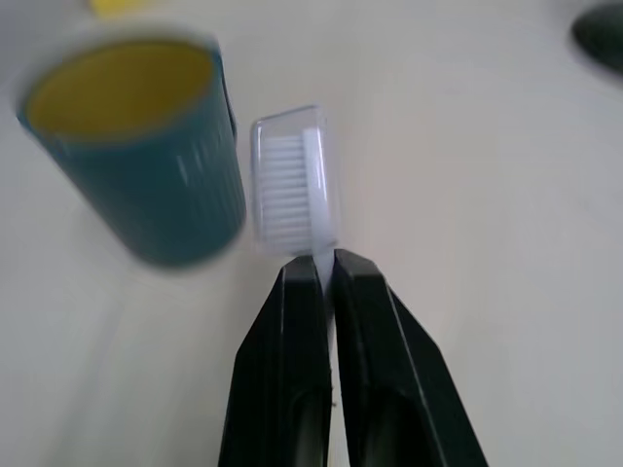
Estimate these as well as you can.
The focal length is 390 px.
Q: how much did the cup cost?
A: can't tell the price from a photo.
Q: How far do you reckon the point at (405, 310) is from the point at (333, 251), in centimeters? Round it.
A: 3 cm.
Q: Find the distance between the point at (333, 251) and the camera. Measure in centimeters. Round it.
A: 10 cm.
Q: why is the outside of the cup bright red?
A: it's not red, it's teal
Q: From this vantage point, how far off is the point at (281, 178), in centimeters? Round it.
A: 10 cm.
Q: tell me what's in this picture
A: a black gripper is holding a toothbrush with a clear cover over its head, next to a teal cup with a yellow inside on a white surface.
Q: Say the depth of the toothbrush seen at (293, 186). Measure in centimeters. Round it.
A: 10 cm.
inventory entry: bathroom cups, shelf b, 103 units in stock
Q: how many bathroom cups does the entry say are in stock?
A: 103 units
